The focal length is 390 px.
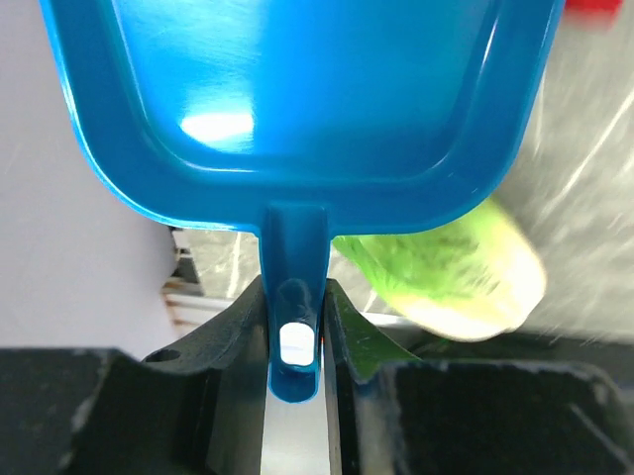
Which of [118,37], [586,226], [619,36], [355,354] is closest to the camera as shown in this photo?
[355,354]

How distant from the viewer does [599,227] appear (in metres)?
0.280

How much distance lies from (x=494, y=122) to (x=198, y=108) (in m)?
0.083

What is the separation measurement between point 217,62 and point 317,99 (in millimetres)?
30

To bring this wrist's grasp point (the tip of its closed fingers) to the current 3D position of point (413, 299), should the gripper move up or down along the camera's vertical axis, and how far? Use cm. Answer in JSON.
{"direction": "down", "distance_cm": 2.0}

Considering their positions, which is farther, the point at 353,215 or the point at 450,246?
the point at 450,246

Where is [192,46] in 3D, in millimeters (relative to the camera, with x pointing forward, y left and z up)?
(107, 34, 54)

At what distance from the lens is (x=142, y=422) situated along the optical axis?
0.150 feet

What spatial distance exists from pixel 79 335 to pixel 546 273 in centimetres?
38.2

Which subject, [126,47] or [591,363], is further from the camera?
[591,363]

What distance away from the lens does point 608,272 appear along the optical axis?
0.299 meters

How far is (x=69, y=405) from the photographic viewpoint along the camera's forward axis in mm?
33

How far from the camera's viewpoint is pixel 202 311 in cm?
43.3

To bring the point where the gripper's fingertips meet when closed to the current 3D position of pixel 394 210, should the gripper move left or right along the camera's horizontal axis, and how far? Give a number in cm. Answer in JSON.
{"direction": "right", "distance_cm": 2.8}

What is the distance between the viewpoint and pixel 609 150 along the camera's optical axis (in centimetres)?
25.0

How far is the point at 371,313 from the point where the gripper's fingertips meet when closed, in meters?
0.244

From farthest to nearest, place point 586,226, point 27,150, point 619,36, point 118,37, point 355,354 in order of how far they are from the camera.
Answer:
point 586,226
point 27,150
point 619,36
point 118,37
point 355,354

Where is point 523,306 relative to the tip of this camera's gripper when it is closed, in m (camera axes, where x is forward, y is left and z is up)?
(0.102, -0.142, -0.026)

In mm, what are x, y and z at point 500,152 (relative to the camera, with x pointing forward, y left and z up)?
(99, -48, 22)

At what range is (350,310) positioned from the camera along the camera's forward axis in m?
0.107

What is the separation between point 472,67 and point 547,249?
9.58 inches

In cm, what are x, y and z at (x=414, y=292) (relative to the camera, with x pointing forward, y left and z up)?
(24.1, -6.1, -3.3)

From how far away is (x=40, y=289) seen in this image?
10.79 inches

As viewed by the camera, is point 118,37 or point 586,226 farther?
point 586,226

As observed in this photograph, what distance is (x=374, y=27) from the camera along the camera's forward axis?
103mm

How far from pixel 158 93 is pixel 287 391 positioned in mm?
104

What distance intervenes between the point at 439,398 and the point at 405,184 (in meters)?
0.091
